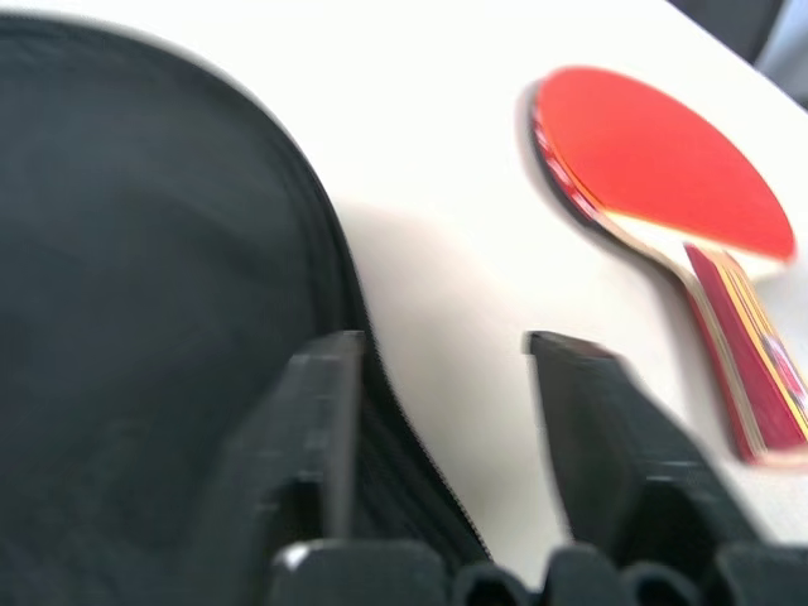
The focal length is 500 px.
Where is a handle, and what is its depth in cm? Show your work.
Position in the image: (761, 381)
Edges: (716, 364), (781, 343)
Size in pixels = sqrt((781 - 716)^2 + (364 - 343)^2) = 68 px
True size: about 2.6 cm
Distance = focal length * true size / size in pixels = 500 * 2.6 / 68 = 19.1 cm
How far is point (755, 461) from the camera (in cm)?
17.0
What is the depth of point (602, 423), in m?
0.07
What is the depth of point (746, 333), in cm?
18.8
